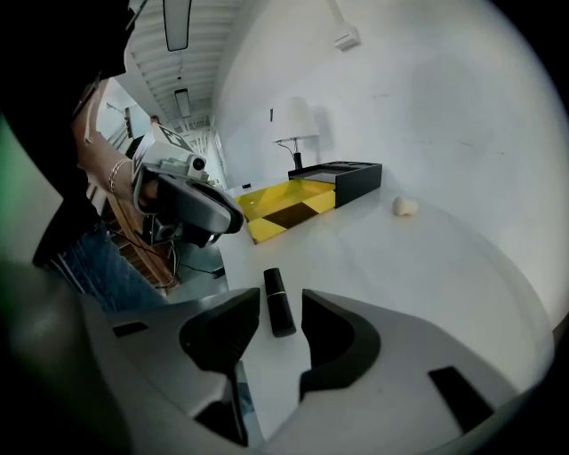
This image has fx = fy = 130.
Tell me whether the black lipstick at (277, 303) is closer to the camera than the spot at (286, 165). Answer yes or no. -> Yes.
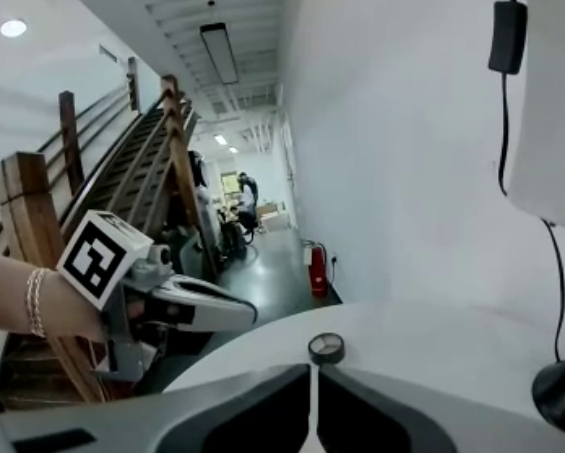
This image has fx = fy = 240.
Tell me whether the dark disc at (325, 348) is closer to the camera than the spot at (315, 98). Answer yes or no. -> Yes.
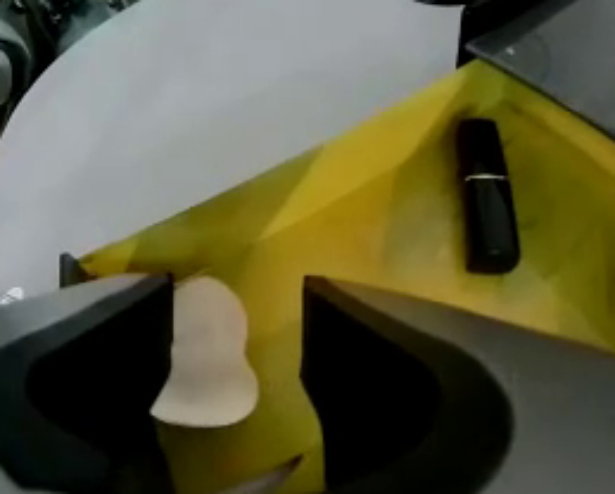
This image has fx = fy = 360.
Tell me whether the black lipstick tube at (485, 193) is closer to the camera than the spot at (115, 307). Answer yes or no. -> No.
